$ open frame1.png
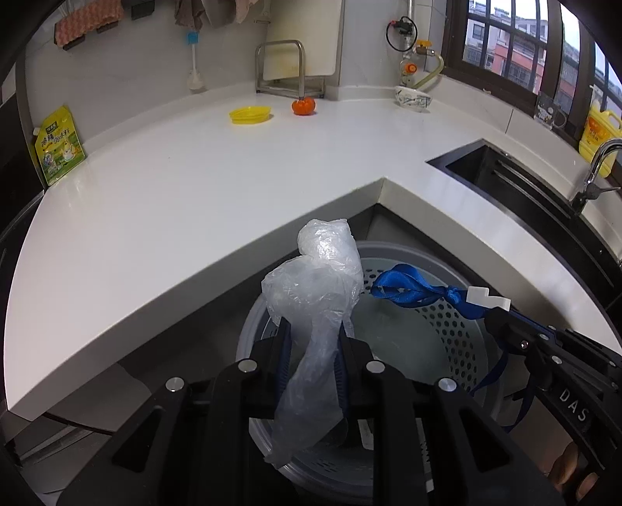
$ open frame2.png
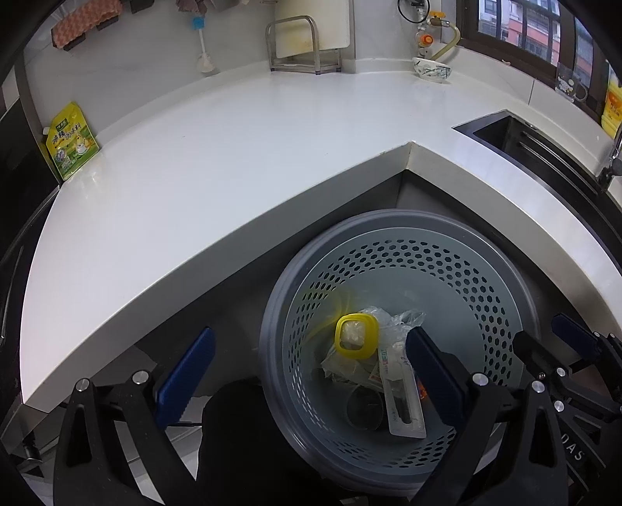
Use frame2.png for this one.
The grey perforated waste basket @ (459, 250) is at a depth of 9.0 inches.
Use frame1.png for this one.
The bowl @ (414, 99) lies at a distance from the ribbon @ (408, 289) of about 22.9 inches.
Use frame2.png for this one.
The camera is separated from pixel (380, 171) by 8.0 inches.
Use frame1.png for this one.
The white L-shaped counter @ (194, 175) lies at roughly 9.1 inches from the camera.
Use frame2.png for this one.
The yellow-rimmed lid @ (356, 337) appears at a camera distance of 12.8 inches.
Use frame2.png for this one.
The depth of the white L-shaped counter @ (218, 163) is 7.7 inches.
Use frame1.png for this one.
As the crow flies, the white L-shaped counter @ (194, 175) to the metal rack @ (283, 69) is 18.5 inches.
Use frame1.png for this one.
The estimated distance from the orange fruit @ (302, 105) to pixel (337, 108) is 4.5 inches.
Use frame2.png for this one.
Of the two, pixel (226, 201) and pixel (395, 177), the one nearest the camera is pixel (226, 201).
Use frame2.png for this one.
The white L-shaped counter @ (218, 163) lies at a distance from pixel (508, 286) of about 12.4 inches.
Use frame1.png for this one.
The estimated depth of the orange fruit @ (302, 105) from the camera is 14.4 inches.
